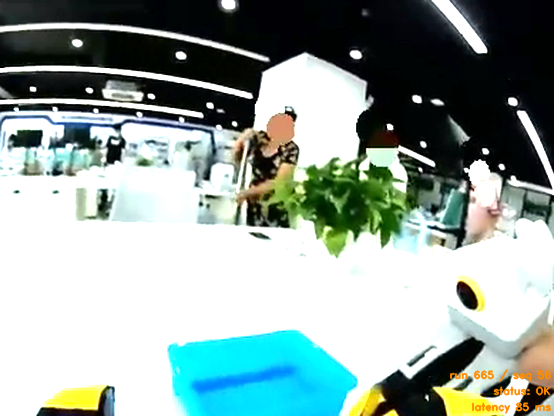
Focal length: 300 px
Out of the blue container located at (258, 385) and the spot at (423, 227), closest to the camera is the blue container located at (258, 385).
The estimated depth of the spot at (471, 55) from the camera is 2289 mm.
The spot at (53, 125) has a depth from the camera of 3985 mm.
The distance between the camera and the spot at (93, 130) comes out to 4282 mm.
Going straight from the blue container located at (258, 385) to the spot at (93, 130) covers 5258 mm.
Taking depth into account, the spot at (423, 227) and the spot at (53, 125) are 5527 mm apart.
